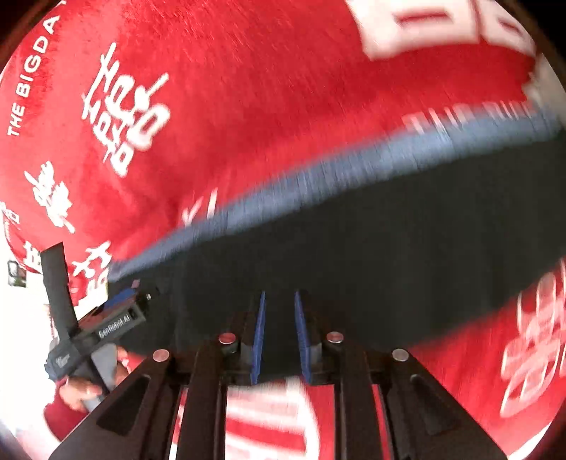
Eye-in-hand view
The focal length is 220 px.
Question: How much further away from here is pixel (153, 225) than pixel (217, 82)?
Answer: 206mm

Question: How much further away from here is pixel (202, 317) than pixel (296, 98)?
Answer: 40mm

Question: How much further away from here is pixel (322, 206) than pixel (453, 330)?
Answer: 82mm

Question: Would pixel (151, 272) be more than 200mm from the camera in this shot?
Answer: yes

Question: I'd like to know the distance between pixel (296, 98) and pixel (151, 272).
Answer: 332mm

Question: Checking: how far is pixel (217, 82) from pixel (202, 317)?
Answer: 249mm

